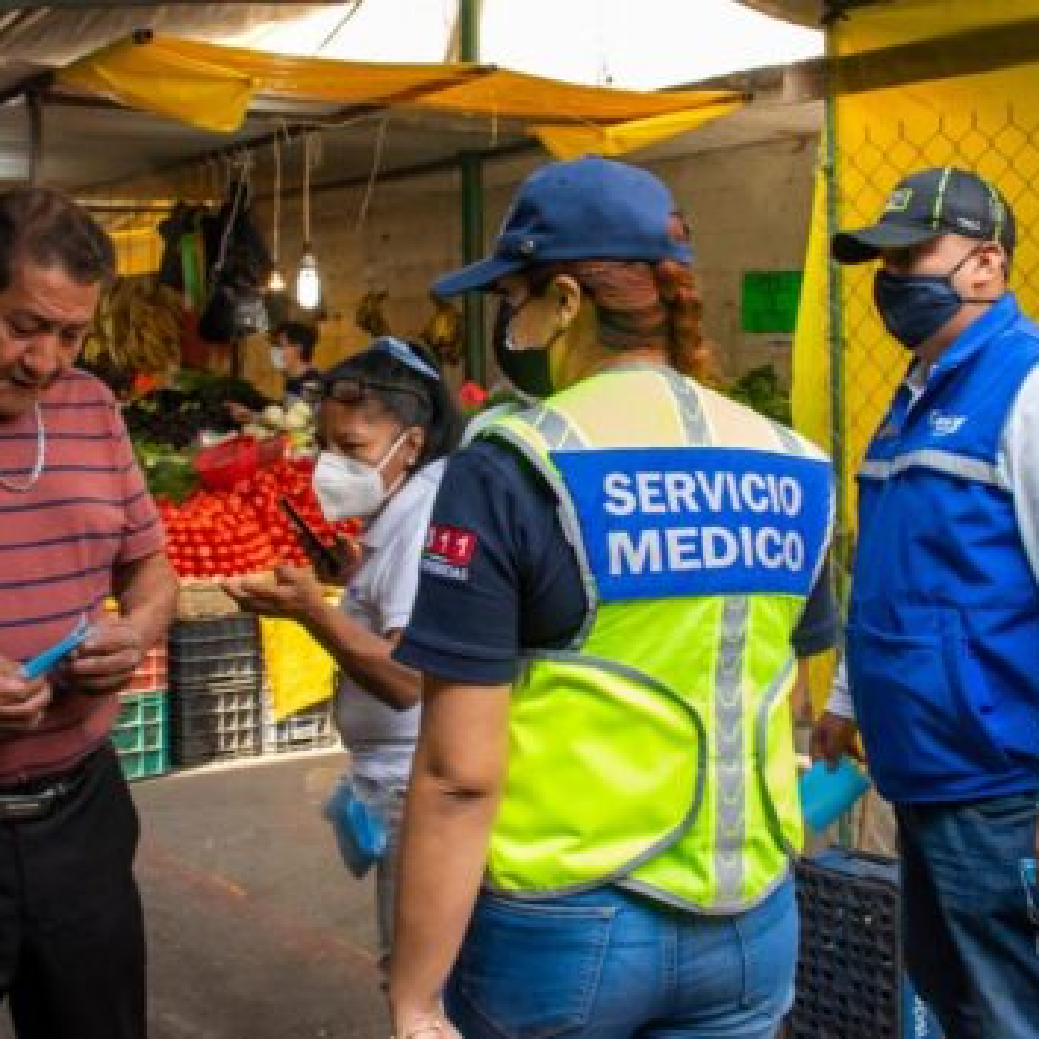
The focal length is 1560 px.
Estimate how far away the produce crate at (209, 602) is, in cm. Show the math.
Edge pixels: (176, 615), (241, 610)
Physical size ≈ 29.2 cm
Size in the image = sqrt((241 - 176)^2 + (615 - 610)^2) = 65 px
Depth = focal length * physical size / size in the image = 1560 * 29.2 / 65 = 700.8 cm
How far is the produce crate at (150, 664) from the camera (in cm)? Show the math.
Edge pixels: (159, 641), (158, 691)
Physical size ≈ 22.1 cm
Size in the image = sqrt((159 - 158)^2 + (691 - 641)^2) = 50 px
Depth = focal length * physical size / size in the image = 1560 * 22.1 / 50 = 689.5 cm
